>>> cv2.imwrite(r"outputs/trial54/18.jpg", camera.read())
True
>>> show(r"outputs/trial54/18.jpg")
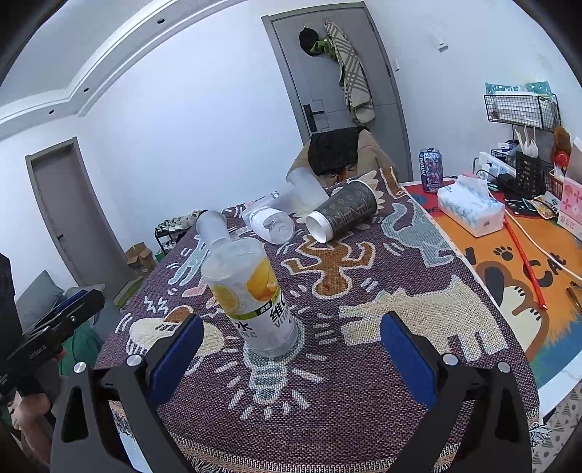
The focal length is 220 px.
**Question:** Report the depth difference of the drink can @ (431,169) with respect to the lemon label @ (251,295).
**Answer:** About 28.1 cm

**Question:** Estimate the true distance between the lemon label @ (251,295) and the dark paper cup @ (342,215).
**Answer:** About 27.4 cm

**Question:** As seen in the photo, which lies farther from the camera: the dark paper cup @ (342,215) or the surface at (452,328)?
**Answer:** The dark paper cup @ (342,215)

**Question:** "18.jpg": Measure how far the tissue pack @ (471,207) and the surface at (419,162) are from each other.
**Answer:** About 25.2 cm

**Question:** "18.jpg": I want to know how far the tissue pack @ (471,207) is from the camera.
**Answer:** About 30.2 cm

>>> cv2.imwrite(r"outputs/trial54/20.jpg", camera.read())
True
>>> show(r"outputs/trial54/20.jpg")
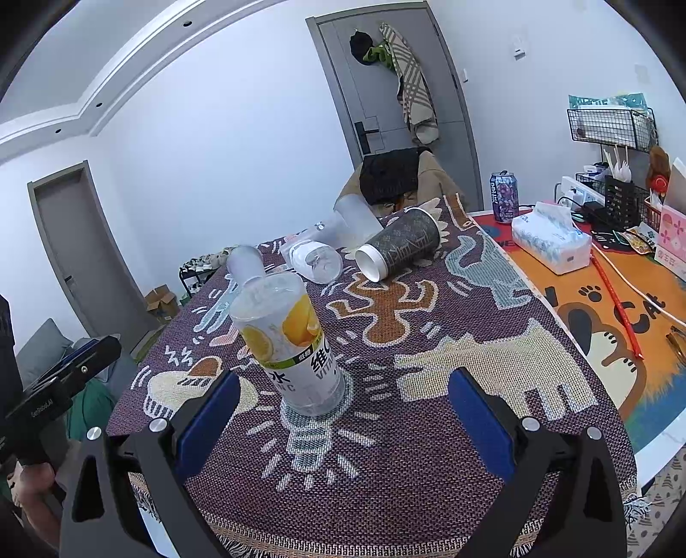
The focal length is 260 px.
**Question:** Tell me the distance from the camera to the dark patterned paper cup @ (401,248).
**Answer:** About 40.8 cm

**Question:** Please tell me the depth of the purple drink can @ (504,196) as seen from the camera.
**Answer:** About 47.3 cm

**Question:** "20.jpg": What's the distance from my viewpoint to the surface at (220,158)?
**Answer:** About 172.2 cm

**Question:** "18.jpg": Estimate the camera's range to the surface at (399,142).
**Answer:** About 159.3 cm

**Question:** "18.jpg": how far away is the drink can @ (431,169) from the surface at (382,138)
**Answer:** About 140.1 cm

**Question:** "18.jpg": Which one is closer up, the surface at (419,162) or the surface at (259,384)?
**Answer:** The surface at (259,384)

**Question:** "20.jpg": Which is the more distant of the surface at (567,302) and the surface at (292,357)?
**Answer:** The surface at (567,302)

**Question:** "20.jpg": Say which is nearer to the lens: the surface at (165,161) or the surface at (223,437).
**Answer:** The surface at (223,437)

